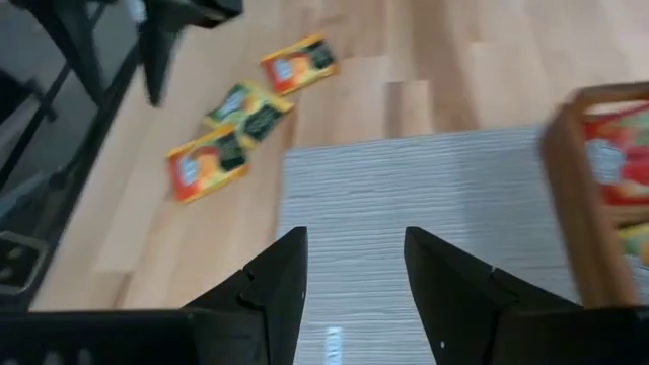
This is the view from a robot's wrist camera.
Q1. How far are the fingers' ends from the red-labelled packet @ (298,65), in meters? Return JSON.
A1. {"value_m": 0.305}

Q2. I'm teleoperating. How do I nudge the gripper in its own frame to get to the yellow-green packet @ (254,110), in meters? Return JSON. Positive means right and down and forward.
A2. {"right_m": -0.093, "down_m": -0.006, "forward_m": 0.259}

